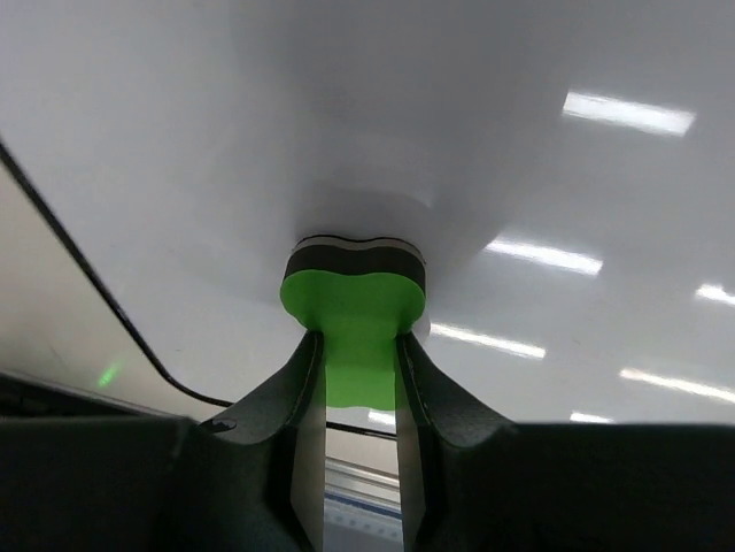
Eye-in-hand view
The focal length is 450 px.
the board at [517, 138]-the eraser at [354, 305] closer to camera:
board
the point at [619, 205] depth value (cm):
10.1
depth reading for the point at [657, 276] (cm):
11.3
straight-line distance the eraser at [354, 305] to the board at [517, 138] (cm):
6.4
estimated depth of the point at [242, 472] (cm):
4.8
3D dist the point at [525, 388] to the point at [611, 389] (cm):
2.8
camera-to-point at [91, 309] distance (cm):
20.6
